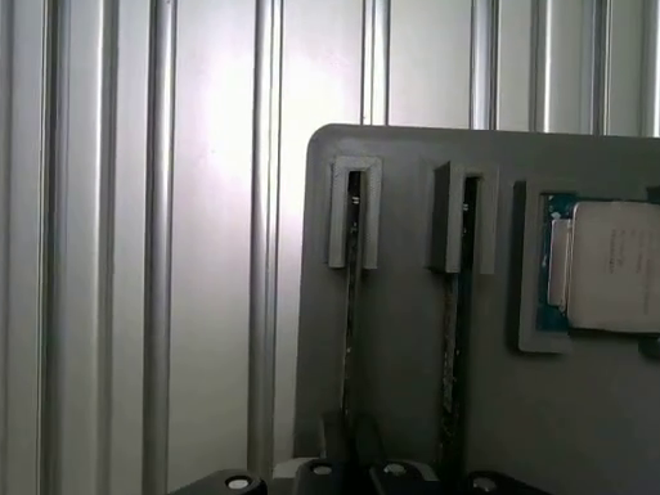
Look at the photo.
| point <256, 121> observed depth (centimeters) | 18.8 |
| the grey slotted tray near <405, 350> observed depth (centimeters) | 18.0 |
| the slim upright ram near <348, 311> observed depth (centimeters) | 17.6 |
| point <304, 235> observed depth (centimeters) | 18.1 |
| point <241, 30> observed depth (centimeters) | 18.6 |
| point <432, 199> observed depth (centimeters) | 17.9 |
